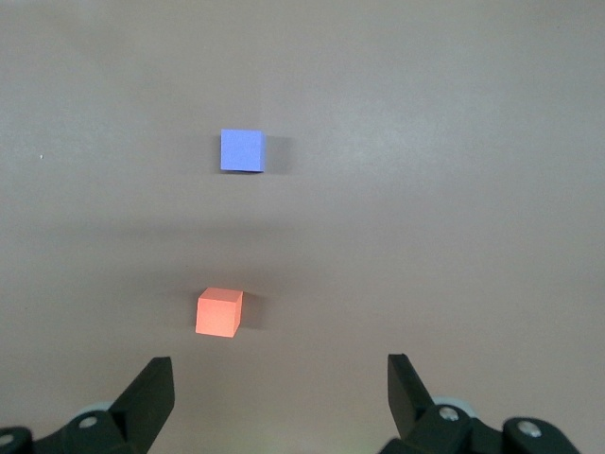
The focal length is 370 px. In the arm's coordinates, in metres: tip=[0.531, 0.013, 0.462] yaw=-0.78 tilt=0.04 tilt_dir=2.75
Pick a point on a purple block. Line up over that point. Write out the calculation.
Purple block: pixel (243, 150)
Where the gripper would land: (307, 227)
Error right in the image ≈ -0.092 m
Error up in the image ≈ 0.124 m
Image right, in the arm's axes = (cos(yaw), sin(yaw)) = (cos(-0.78), sin(-0.78)) = (0.711, -0.703)
Image up, in the arm's axes = (-sin(yaw), cos(yaw)) = (0.703, 0.711)
Move = error right * image right + error up * image up = -0.092 * (0.711, -0.703) + 0.124 * (0.703, 0.711) = (0.022, 0.153) m
New position = tip + move = (0.531, 0.013) + (0.022, 0.153) = (0.553, 0.166) m
Distance to move = sqrt(0.022^2 + 0.153^2) = 0.155 m
Lined up already (within 0.02 m)? 0.155 >= 0.02, so no
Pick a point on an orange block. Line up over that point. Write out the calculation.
Orange block: pixel (219, 313)
Where the gripper would land: (307, 227)
Error right in the image ≈ -0.140 m
Error up in the image ≈ -0.129 m
Image right, in the arm's axes = (cos(yaw), sin(yaw)) = (cos(-0.78), sin(-0.78)) = (0.711, -0.703)
Image up, in the arm's axes = (-sin(yaw), cos(yaw)) = (0.703, 0.711)
Move = error right * image right + error up * image up = -0.140 * (0.711, -0.703) + (-0.129) * (0.703, 0.711) = (-0.190, 0.007) m
New position = tip + move = (0.531, 0.013) + (-0.190, 0.007) = (0.341, 0.020) m
Distance to move = sqrt((-0.190)^2 + 0.007^2) = 0.190 m
Lined up already (within 0.02 m)? 0.190 >= 0.02, so no
